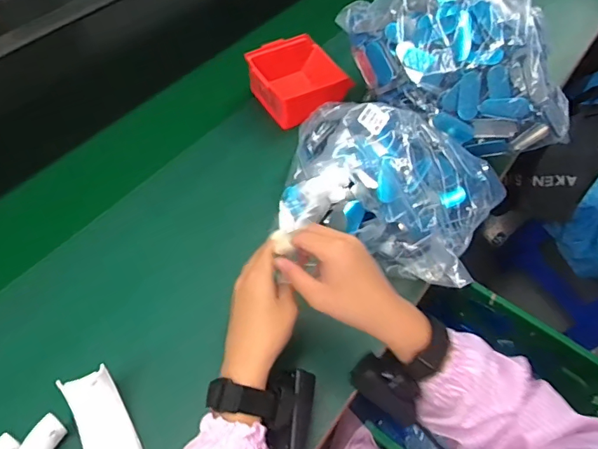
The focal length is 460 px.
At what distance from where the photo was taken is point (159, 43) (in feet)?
5.95

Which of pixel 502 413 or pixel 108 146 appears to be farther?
pixel 108 146

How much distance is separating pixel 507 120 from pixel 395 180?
188mm

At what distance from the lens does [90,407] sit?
1.413ft

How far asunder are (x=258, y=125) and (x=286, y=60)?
11.7cm

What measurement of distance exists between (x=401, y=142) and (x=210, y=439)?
1.227 feet

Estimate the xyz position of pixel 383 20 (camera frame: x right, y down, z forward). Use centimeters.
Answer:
(11.2, -27.2, 60.4)

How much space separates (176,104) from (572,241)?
0.86 meters

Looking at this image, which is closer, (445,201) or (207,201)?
(445,201)

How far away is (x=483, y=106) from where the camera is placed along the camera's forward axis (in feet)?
1.92

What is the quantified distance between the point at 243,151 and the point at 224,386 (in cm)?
46.2

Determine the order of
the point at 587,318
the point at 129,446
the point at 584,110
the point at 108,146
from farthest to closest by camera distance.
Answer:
the point at 587,318 > the point at 584,110 > the point at 108,146 > the point at 129,446

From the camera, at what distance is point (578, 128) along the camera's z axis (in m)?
0.96

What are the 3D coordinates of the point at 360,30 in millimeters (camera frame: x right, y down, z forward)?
(86, -269, 632)

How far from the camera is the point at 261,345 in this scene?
403 mm

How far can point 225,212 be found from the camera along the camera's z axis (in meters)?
0.77

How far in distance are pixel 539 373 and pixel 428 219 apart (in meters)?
0.43

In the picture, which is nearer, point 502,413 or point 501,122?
point 502,413

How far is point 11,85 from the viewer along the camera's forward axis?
1.76 m

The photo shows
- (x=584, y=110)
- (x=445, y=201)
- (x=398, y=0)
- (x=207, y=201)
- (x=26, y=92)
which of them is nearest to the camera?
(x=445, y=201)

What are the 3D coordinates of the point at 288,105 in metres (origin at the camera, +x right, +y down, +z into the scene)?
(-0.014, -0.172, 0.661)

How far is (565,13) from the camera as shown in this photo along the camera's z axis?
934 millimetres

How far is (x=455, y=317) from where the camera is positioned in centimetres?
78.3
